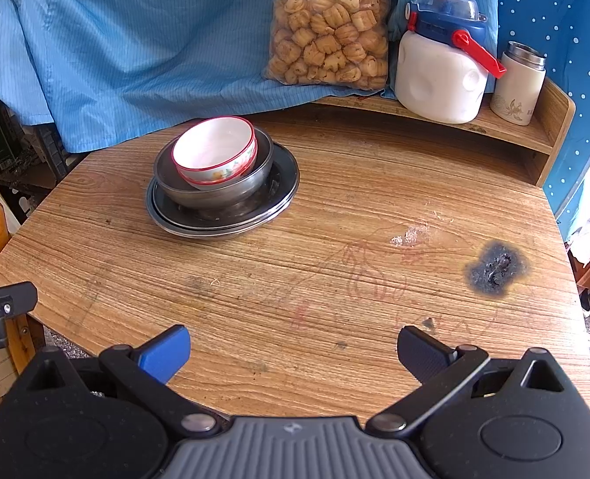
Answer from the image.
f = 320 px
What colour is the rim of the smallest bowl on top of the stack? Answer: Red
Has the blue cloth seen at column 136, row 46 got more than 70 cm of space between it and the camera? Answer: no
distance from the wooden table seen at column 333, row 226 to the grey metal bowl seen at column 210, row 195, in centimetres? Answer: 12.4 cm
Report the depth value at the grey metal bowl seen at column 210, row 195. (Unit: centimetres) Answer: 27.9 cm
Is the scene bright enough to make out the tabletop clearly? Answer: Yes, the scene is brightly lit and the wood grain on the tabletop is easy to see.
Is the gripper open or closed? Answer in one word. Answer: Open
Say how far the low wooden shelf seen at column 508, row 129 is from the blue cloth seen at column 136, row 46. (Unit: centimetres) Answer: 55.7 cm
